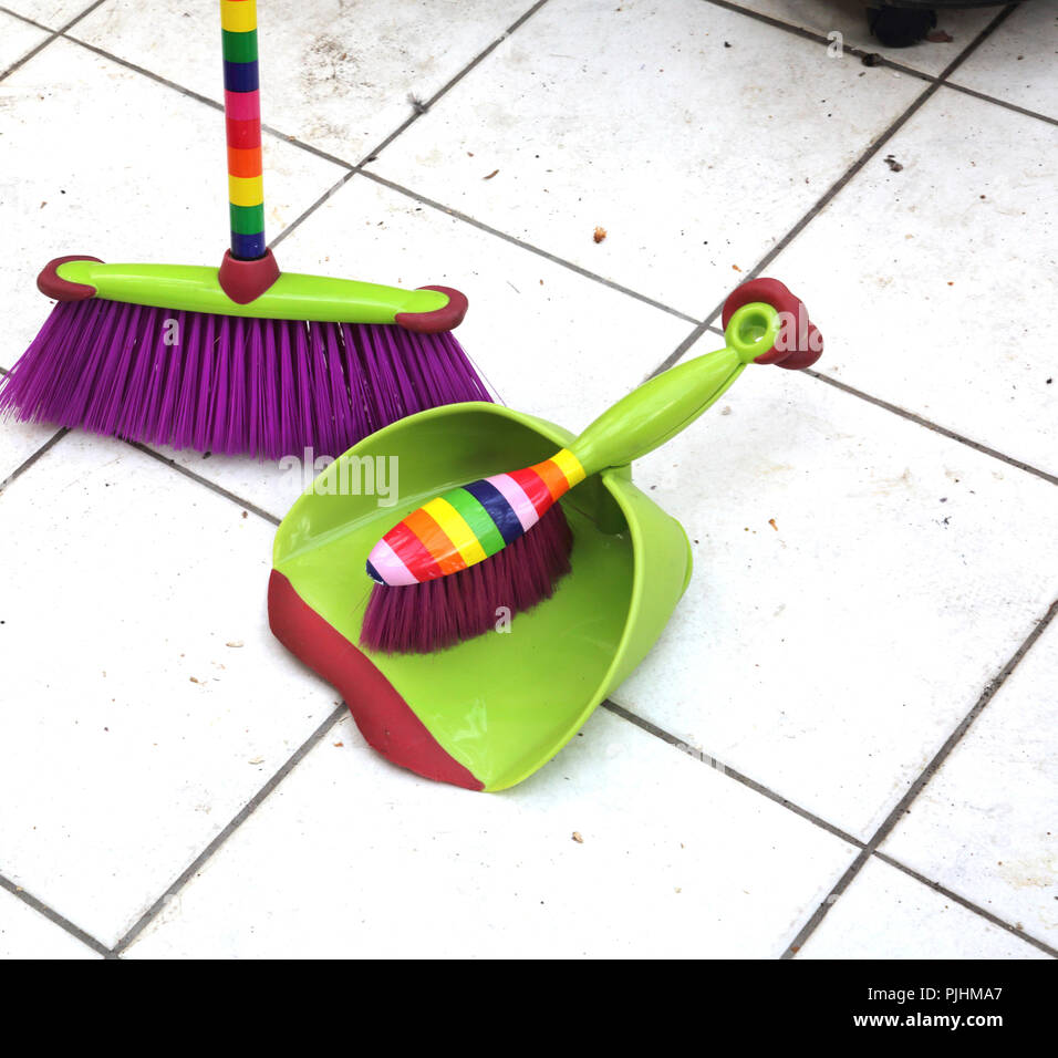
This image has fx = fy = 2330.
### Can I get the width of the green dustpan at (540, 644)? (Unit: m)
Approx. 0.19m.

### Held next to each other, which is bigger, the green dustpan at (540, 644) or the purple broom bristle at (229, 376)?
The green dustpan.

### how far away is the green dustpan at (540, 644) from the camera in this shot
(Unit: m)
Approx. 1.31m.

